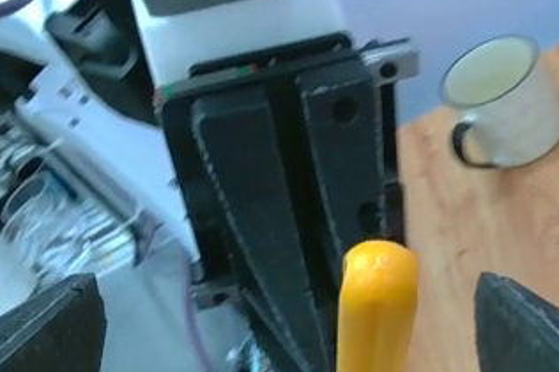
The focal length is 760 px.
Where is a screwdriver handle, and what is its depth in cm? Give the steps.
Position in the image: (382, 270)
Edges: (338, 332), (408, 341)
Size in the image = sqrt((408 - 338)^2 + (341 - 332)^2) = 71 px
True size ≈ 1.5 cm
Distance = focal length * true size / size in the image = 760 * 1.5 / 71 = 16.1 cm
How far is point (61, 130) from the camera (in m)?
0.563
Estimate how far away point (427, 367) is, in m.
0.603
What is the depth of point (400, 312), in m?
0.150
